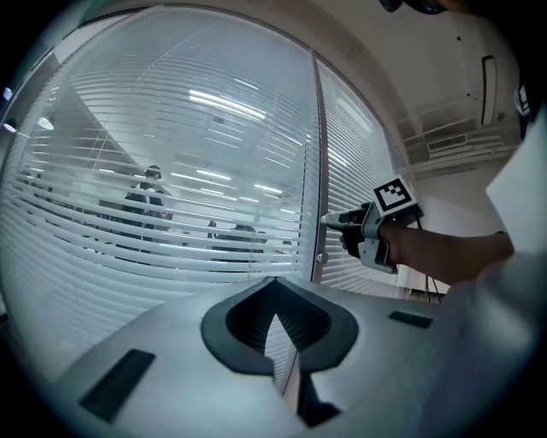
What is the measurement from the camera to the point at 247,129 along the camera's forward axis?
25.4cm

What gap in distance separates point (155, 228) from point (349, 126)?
80.4 centimetres

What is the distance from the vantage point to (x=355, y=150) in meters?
0.484

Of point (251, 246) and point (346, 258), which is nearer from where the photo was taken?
point (251, 246)

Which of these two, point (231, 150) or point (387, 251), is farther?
point (231, 150)

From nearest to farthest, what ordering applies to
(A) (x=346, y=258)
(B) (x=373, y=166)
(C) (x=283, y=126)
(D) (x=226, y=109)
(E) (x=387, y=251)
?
(E) (x=387, y=251), (D) (x=226, y=109), (C) (x=283, y=126), (A) (x=346, y=258), (B) (x=373, y=166)

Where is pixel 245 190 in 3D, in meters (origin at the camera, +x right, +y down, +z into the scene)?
(-0.056, -0.054, 0.248)

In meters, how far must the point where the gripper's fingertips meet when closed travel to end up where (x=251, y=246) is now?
0.148

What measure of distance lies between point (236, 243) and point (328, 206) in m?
0.266

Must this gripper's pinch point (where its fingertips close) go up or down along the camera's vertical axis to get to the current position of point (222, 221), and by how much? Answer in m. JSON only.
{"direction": "up", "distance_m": 0.047}

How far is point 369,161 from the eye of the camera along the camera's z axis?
560 millimetres

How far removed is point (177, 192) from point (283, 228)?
0.220 meters

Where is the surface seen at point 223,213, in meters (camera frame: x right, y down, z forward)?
(-0.092, -0.008, 0.225)

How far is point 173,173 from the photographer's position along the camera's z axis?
18.3 cm

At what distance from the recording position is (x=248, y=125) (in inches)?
10.04

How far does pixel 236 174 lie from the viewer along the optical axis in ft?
0.789

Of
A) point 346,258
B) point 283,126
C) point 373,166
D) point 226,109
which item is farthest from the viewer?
point 373,166

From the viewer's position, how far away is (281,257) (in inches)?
10.96

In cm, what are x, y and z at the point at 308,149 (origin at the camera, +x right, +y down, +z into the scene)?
(9.7, -19.6, 33.6)

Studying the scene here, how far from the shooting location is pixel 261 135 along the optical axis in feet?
0.885

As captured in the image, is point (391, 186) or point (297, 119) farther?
point (297, 119)

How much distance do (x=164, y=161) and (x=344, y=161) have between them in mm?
523

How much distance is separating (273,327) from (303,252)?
192 mm

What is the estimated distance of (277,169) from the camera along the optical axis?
28.6 centimetres

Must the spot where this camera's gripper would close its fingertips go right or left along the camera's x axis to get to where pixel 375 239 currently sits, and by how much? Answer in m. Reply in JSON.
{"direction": "right", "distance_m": 0.162}

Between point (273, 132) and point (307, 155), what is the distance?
111 millimetres

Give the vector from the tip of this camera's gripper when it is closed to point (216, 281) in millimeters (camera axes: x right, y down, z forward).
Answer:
(-112, 62, 100)
